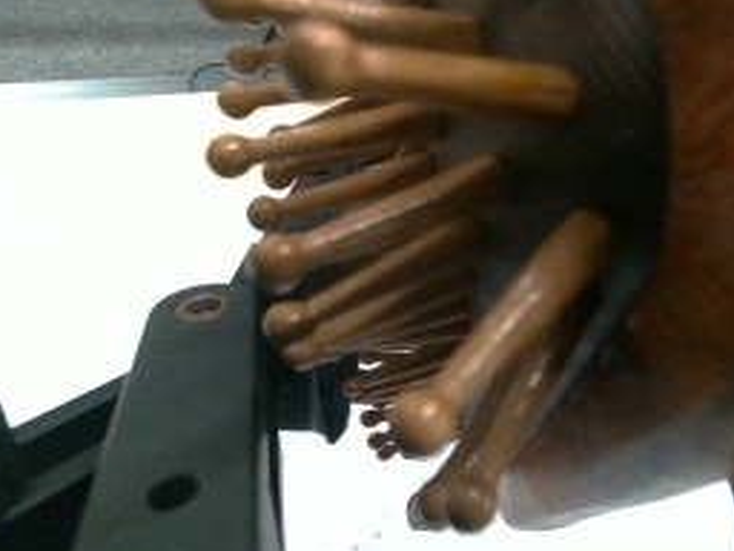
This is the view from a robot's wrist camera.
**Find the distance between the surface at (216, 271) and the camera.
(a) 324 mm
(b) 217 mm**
a

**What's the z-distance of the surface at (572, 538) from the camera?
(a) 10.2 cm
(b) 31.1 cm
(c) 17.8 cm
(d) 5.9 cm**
b

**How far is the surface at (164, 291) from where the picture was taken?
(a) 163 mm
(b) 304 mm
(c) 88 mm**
b

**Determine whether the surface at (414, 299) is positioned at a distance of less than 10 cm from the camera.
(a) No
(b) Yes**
b

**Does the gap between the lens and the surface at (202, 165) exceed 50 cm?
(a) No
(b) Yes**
a

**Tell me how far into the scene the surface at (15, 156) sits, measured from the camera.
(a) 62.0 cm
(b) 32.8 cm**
b

